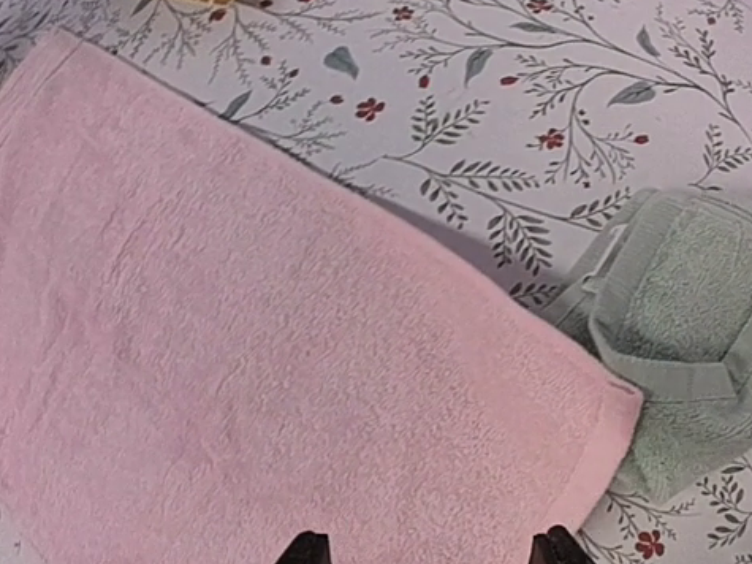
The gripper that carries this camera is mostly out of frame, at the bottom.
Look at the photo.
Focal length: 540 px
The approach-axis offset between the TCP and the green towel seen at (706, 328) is 107 mm.
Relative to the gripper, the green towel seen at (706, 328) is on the right.
